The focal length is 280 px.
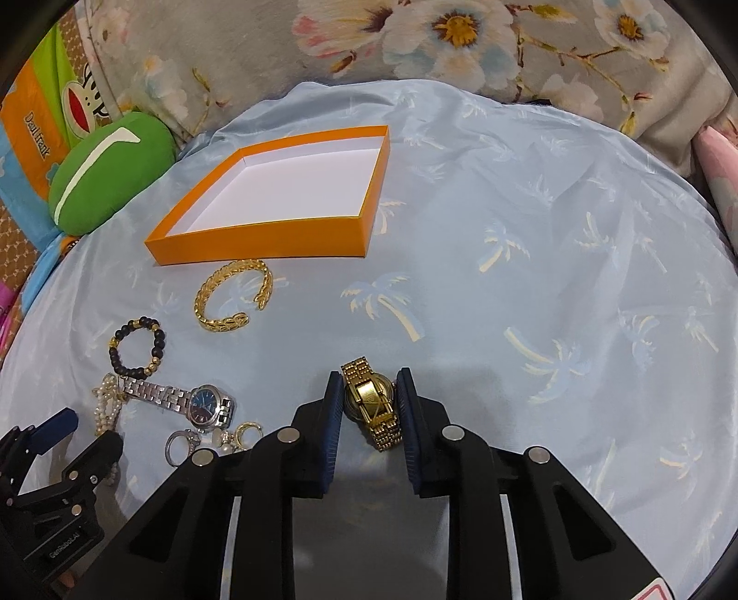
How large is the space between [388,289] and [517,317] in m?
0.077

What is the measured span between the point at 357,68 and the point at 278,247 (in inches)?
15.67

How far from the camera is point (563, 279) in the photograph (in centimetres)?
15.4

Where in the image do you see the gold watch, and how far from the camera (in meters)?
(369, 399), 0.109 meters

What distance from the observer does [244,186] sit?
0.975ft

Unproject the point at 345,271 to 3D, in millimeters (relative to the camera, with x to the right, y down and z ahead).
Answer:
(-16, -25, 181)

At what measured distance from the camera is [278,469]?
2.37 inches

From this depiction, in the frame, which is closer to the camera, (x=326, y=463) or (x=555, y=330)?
(x=326, y=463)

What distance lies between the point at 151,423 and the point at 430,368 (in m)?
0.163

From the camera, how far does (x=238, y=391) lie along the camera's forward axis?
5.29 inches

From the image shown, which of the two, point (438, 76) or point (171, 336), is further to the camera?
point (438, 76)

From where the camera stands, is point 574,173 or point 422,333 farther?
point 574,173

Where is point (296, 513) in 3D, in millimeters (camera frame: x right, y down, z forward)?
(-31, 84, 95)

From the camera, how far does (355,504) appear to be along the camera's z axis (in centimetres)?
9.6

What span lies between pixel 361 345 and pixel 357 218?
3.04 inches

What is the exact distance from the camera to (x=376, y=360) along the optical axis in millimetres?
138

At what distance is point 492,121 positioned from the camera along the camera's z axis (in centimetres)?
28.7

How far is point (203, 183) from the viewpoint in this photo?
0.268 meters
